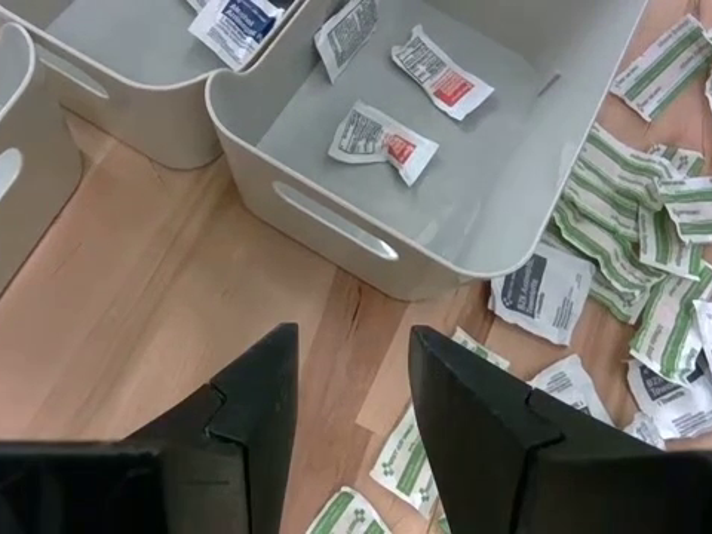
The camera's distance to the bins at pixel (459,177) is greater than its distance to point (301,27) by 1.6 inches.
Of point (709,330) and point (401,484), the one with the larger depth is point (709,330).
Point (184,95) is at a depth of 7.0 inches.
